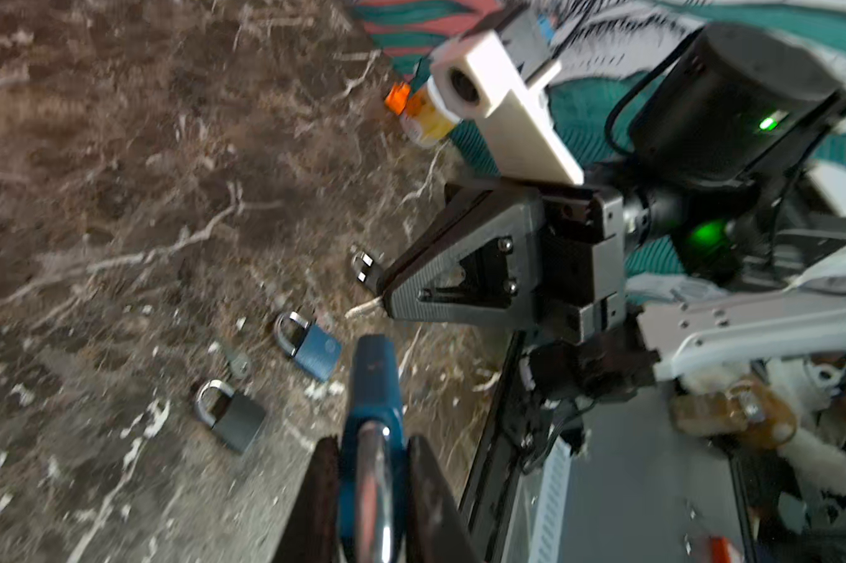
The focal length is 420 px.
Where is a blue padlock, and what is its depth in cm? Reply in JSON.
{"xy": [316, 352], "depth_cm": 35.6}
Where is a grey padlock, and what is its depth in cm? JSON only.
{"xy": [237, 427], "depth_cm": 29.4}
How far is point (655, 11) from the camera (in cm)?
55.8
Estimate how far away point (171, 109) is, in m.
0.393
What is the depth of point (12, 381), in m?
0.244
